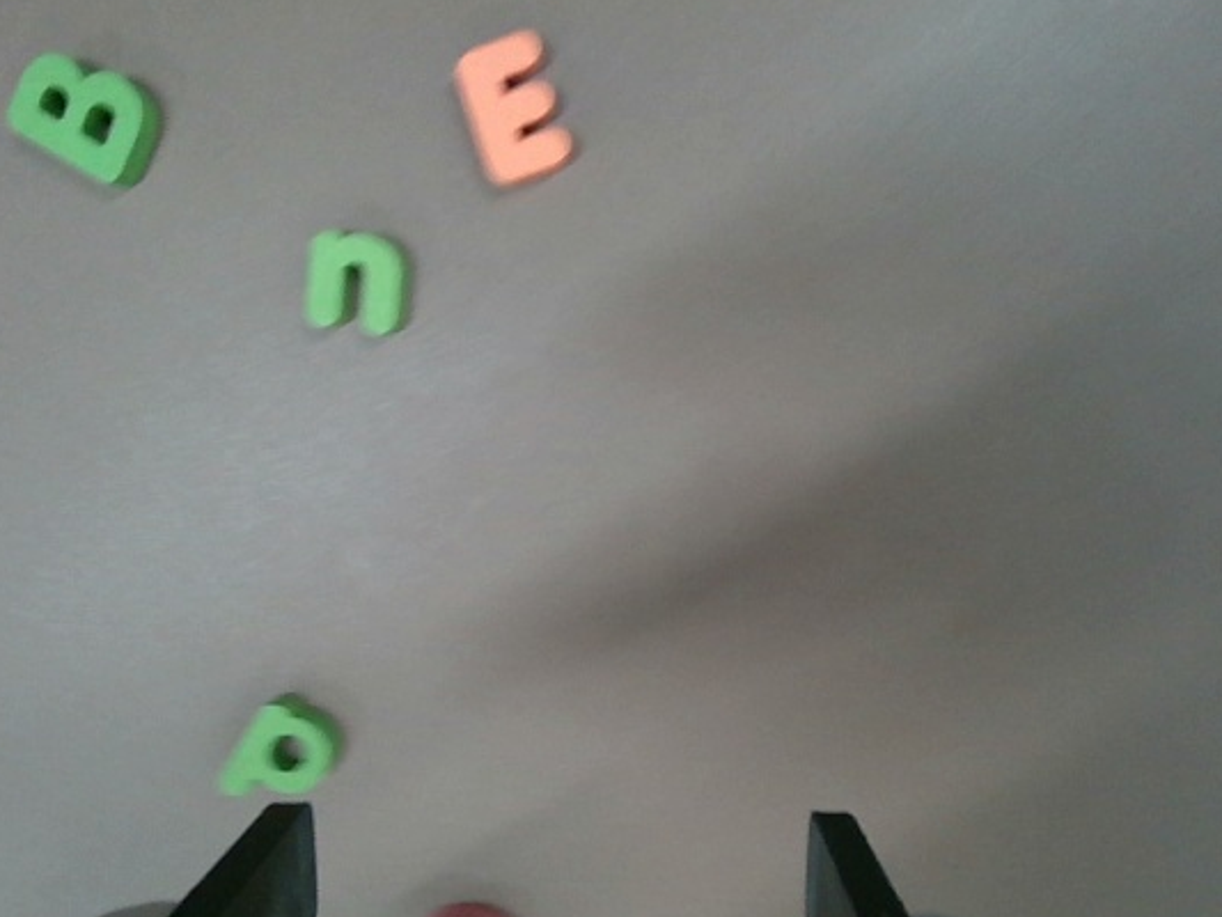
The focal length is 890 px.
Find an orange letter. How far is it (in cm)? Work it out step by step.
Location: (505, 106)
Edges: (492, 42), (534, 178)
Size in the image = √((534 − 492)² + (178 − 42)²) = 142 px
Actual size ≈ 3.3 cm
Depth = focal length × actual size ÷ size in the image = 890 × 3.3 ÷ 142 = 20.7 cm
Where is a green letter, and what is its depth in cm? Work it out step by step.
Location: (97, 122)
Edges: (64, 162), (109, 71)
Size in the image = √((109 − 64)² + (162 − 71)²) = 102 px
Actual size ≈ 2.5 cm
Depth = focal length × actual size ÷ size in the image = 890 × 2.5 ÷ 102 = 21.8 cm
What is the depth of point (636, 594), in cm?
24.7
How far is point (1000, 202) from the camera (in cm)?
22.6
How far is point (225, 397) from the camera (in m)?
0.240
